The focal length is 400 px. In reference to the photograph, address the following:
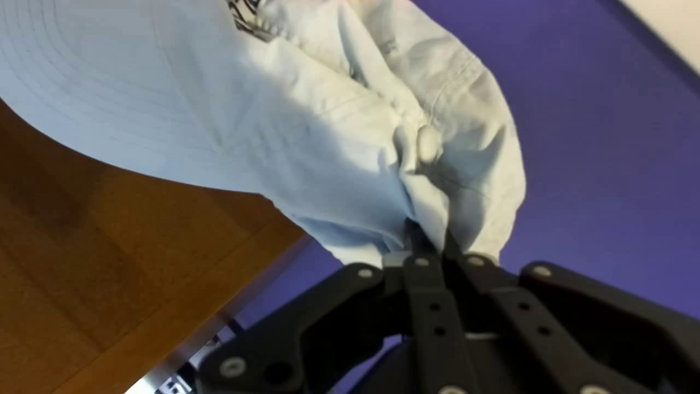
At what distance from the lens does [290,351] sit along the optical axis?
0.089 metres

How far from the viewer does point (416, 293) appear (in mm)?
104

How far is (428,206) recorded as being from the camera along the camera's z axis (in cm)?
15.2

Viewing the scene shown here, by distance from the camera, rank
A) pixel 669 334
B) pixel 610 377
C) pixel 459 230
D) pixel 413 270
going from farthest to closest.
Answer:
pixel 459 230, pixel 413 270, pixel 669 334, pixel 610 377

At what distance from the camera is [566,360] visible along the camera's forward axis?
0.077m

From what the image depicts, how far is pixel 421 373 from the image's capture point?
7.5 cm

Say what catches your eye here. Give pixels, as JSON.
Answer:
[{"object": "cap", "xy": [305, 126]}]

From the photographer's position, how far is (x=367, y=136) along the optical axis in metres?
0.167

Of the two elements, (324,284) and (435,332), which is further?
(324,284)

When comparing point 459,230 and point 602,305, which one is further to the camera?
point 459,230

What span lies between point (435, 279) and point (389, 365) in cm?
3.7

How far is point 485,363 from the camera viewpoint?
88 mm

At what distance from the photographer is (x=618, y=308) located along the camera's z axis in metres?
0.102

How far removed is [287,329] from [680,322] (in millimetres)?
95

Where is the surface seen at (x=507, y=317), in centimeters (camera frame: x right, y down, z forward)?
(3.6, 2.8, 9.3)

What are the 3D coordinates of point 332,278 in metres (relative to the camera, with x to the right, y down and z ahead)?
(-0.006, 0.023, 0.117)

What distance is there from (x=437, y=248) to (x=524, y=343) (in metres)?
0.058

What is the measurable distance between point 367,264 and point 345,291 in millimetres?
15
